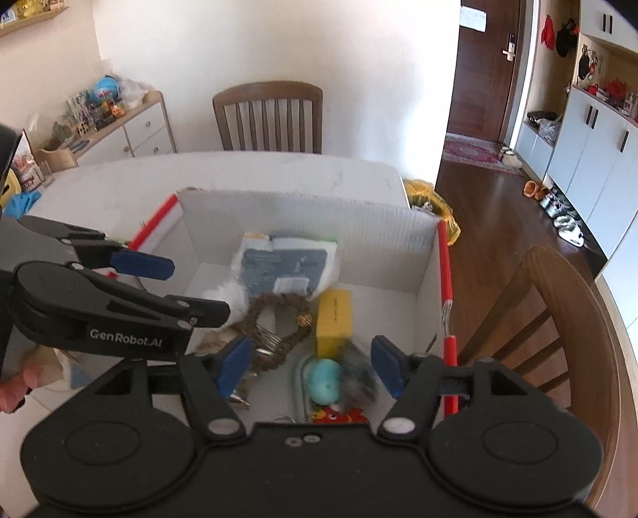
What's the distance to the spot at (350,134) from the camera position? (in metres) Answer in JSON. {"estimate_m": 1.175}
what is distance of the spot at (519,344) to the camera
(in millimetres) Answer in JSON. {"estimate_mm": 409}
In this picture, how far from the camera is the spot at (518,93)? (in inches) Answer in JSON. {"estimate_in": 73.7}
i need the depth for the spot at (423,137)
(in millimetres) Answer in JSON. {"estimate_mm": 1121}
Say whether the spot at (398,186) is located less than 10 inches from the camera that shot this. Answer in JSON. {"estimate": false}
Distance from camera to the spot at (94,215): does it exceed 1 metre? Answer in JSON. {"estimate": false}
